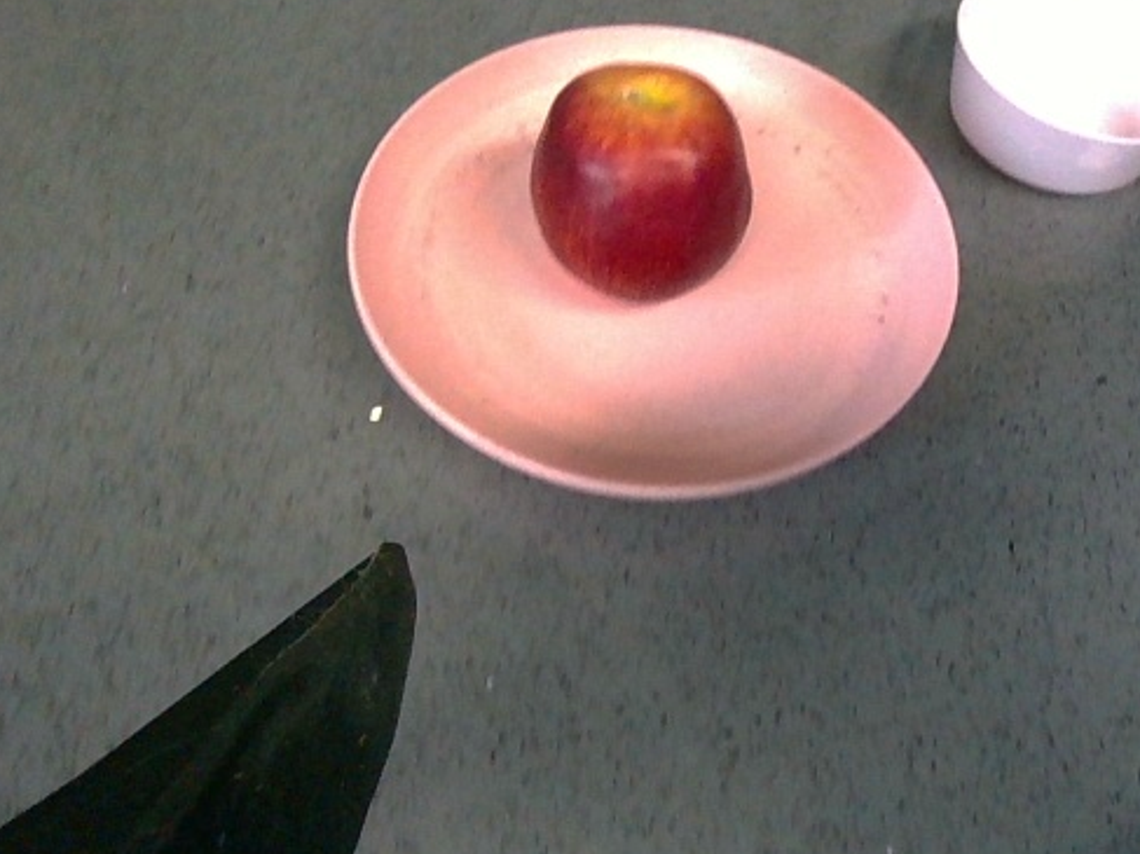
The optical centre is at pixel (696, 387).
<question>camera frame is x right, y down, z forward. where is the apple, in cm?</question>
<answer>(-1.8, -7.1, 29.7)</answer>
